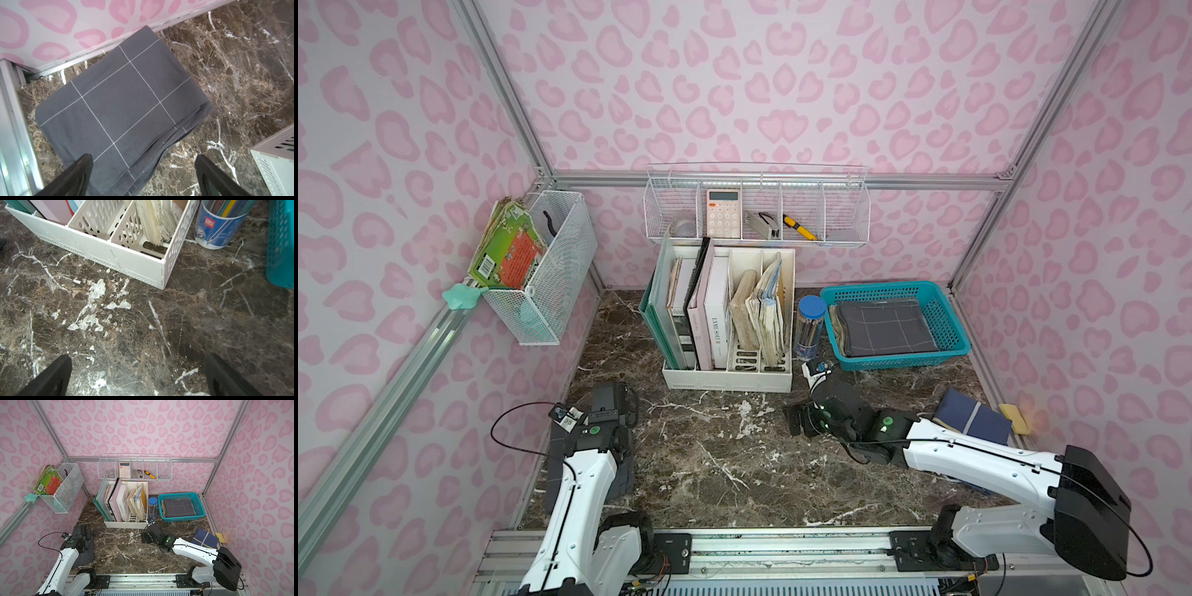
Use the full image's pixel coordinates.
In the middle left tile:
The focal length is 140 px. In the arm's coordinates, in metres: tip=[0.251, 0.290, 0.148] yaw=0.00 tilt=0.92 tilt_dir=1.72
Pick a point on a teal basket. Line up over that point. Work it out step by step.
Teal basket: pixel (288, 240)
Where the gripper would land: (153, 357)
Error right in the image: about 0.151 m
Error up in the image: about 0.104 m
Image right, in the arm's axes = (cos(yaw), sin(yaw)) = (cos(0.00), sin(0.00)) = (1.000, 0.000)
Image up, in the arm's axes = (-sin(yaw), cos(yaw)) = (0.000, 1.000)
Move = error right * image right + error up * image up = 0.151 * (1.000, 0.000) + 0.104 * (0.000, 1.000) = (0.151, 0.104) m
Goal = tip + move = (0.251, 0.290) + (0.151, 0.104) = (0.402, 0.394) m
Distance to move = sqrt(0.151^2 + 0.104^2) = 0.183 m
Lined up before the move (within 0.02 m)? 0.183 >= 0.02, so no
